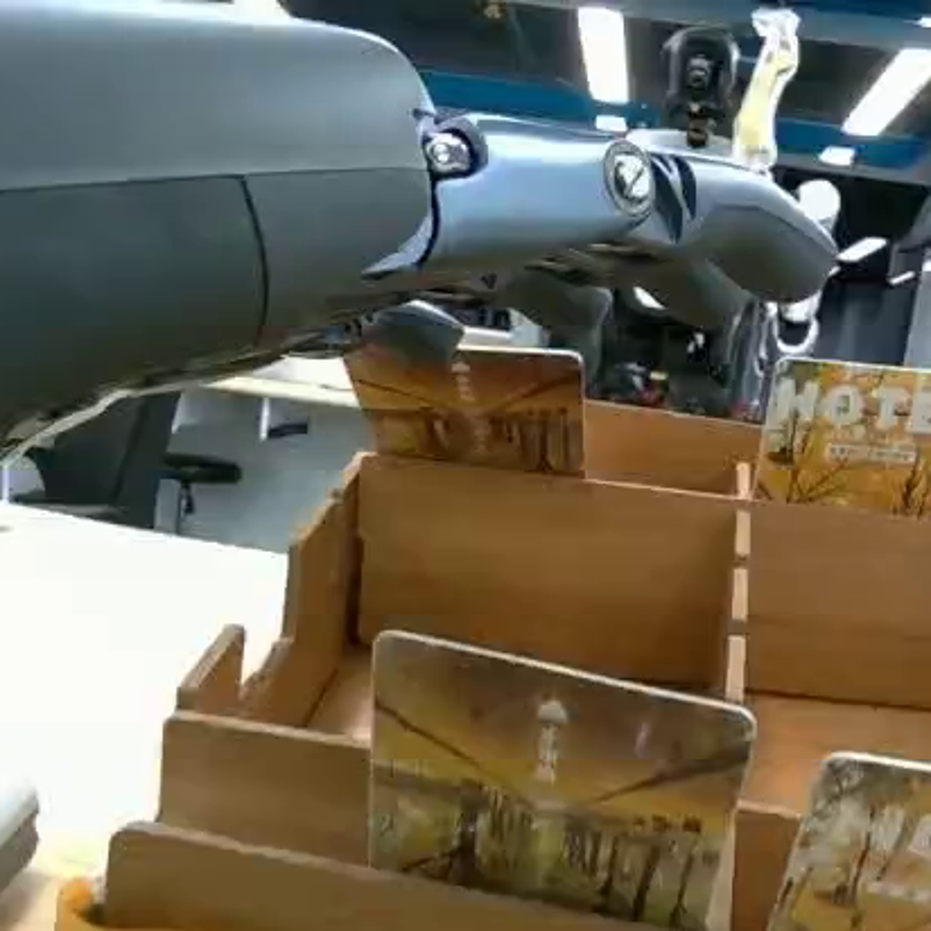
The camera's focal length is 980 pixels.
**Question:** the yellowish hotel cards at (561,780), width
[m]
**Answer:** roughly 0.051 m

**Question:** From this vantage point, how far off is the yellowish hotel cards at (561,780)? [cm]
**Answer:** About 13.4 cm.

